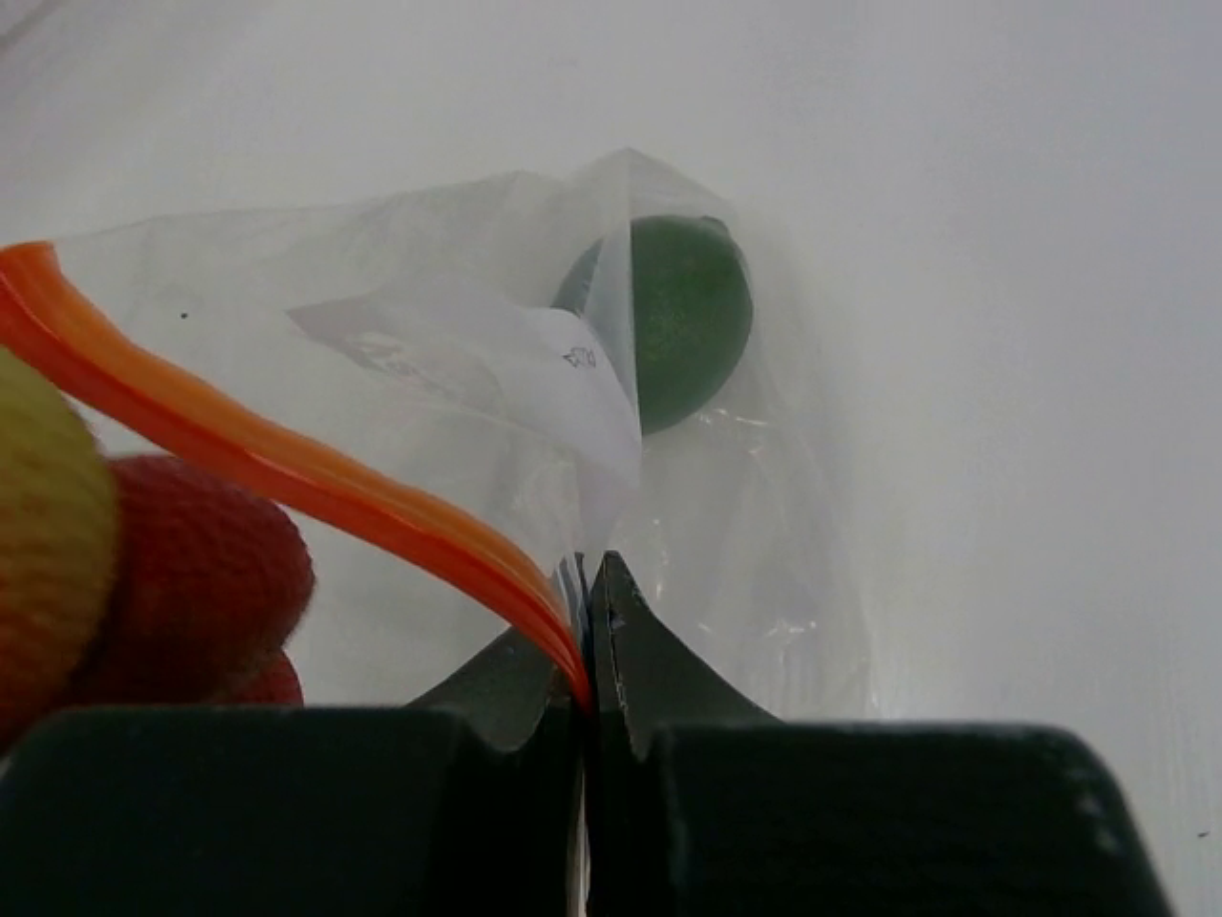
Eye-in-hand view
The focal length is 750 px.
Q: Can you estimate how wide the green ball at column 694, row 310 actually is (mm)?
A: 47mm.
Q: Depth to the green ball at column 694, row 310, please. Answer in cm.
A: 29.1cm.
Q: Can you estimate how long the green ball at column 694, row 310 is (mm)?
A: 79mm.
